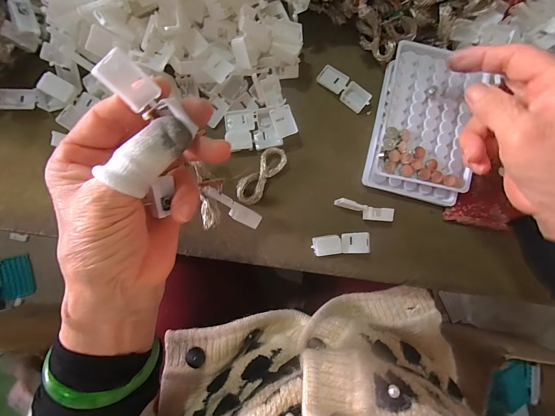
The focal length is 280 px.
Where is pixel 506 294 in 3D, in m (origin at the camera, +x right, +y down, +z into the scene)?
(0.231, 0.087, 0.280)

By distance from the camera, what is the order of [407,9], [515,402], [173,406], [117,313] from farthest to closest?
[515,402], [173,406], [407,9], [117,313]

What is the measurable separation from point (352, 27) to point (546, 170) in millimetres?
214

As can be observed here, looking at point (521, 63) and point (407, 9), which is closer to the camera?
point (521, 63)

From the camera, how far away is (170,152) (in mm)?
148

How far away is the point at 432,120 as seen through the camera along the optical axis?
0.267m

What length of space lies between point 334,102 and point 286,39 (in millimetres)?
76

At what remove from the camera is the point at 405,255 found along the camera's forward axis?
281 millimetres

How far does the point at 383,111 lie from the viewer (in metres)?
0.271

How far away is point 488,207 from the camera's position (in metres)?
0.280

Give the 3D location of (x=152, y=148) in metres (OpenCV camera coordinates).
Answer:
(-0.064, -0.031, 0.142)

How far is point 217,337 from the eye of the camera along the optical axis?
0.291 metres

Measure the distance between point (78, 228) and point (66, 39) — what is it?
0.620 ft

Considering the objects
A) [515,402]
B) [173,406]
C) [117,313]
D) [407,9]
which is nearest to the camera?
[117,313]

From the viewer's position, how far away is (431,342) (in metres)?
0.332

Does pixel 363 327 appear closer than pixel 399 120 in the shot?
No

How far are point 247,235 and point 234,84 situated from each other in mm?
145

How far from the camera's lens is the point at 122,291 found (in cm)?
16.0

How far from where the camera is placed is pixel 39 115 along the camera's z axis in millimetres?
249

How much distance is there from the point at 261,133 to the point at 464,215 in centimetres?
21.9

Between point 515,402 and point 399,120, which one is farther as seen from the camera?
point 515,402

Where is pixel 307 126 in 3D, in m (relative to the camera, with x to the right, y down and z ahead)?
(0.030, -0.082, 0.279)

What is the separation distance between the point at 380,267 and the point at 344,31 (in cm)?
24.3
